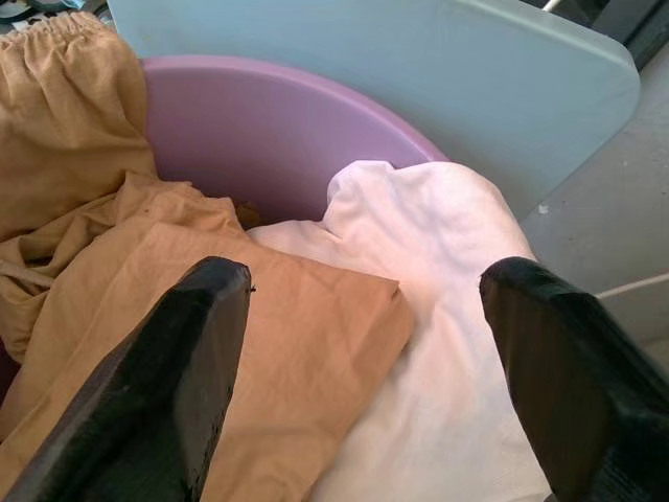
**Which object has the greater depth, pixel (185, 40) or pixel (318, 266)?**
Pixel (185, 40) is further away.

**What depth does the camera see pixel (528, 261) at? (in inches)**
It's 3.8 in away.

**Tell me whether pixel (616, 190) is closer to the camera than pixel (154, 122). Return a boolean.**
false

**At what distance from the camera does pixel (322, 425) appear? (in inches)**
It's about 8.1 in away.

